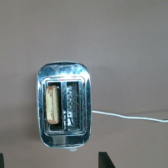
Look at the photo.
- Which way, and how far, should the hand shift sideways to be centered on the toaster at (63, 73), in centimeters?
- Relative to the jaws, the side-to-side position of the toaster at (63, 73) is 1.8 centimeters right.
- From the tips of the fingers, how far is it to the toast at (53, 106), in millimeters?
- Distance from the claw tips to the toast at (53, 106) is estimated at 284 millimeters.
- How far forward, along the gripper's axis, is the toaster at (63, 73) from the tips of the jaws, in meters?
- Looking down the gripper's axis, the fingertips are behind the toaster at (63, 73) by 0.290 meters.
